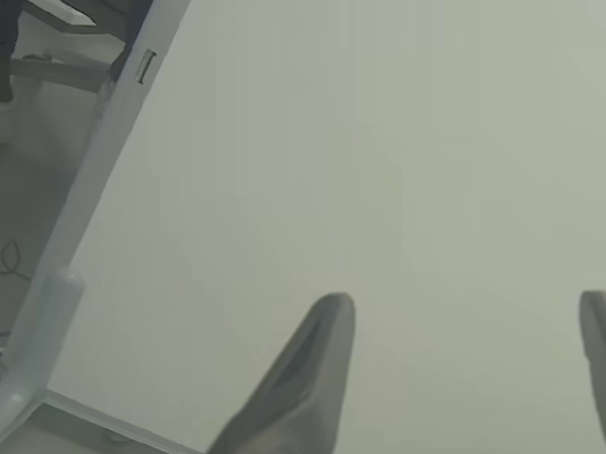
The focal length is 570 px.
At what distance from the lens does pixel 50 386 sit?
0.783 metres

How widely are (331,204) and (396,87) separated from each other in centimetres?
14.6

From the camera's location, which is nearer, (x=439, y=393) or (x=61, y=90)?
(x=439, y=393)

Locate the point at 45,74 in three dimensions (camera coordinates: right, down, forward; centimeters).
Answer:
(-64.2, -39.1, 173.5)

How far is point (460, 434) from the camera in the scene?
72.1cm

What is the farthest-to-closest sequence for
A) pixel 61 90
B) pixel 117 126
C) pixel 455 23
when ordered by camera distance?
pixel 61 90, pixel 117 126, pixel 455 23

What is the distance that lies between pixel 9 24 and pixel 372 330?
1.130m

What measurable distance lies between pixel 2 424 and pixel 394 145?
530mm

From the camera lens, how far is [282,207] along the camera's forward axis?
66.3 centimetres

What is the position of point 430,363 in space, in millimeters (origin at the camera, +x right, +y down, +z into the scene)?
(155, 171, 694)

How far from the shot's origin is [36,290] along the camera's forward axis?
2.458 ft

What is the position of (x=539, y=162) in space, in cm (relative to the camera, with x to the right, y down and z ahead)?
(25.8, -7.5, 59.8)

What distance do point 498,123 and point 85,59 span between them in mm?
1492

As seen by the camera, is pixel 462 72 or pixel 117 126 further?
pixel 117 126

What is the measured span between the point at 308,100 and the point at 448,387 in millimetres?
387

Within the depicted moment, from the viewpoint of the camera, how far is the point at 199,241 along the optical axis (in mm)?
692

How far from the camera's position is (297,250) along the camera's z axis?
2.218 ft

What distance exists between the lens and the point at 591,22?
0.545 metres

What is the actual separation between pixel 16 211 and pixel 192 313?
740 mm

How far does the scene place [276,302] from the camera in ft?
2.298

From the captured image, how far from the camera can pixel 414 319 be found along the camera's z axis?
0.679m

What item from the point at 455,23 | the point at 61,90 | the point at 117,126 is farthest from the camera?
the point at 61,90
